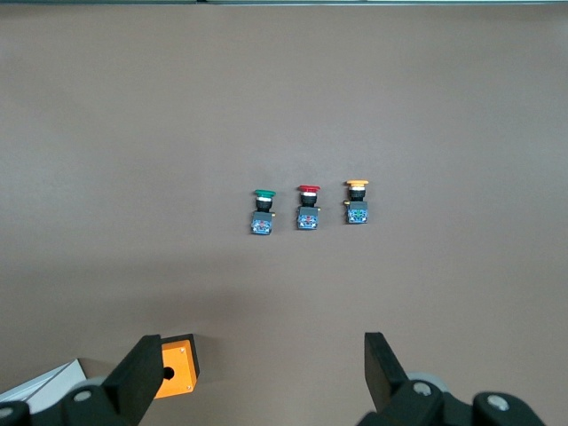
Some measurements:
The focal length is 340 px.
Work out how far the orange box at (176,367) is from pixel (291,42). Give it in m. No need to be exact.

approx 0.61m

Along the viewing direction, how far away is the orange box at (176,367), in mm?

Depth: 576mm.

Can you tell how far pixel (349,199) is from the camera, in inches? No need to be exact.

25in.

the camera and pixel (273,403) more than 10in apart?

Yes

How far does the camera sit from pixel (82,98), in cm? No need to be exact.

61cm, roughly.

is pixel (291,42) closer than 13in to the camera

No

